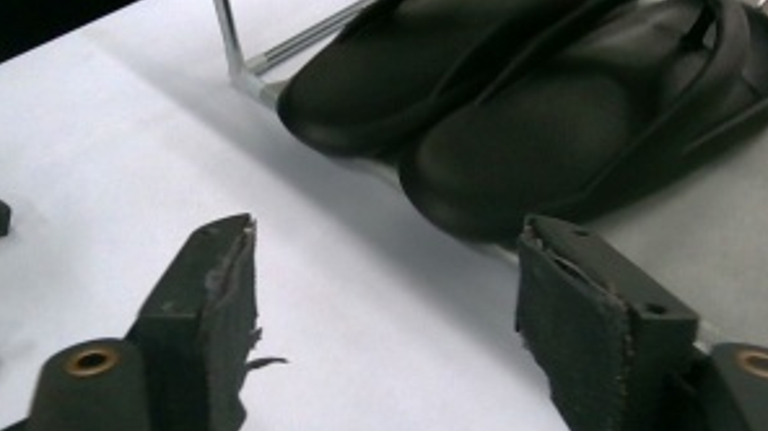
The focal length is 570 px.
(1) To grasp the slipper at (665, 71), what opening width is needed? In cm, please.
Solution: It's about 10 cm across.
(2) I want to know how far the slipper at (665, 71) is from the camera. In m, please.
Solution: The depth is 0.31 m.
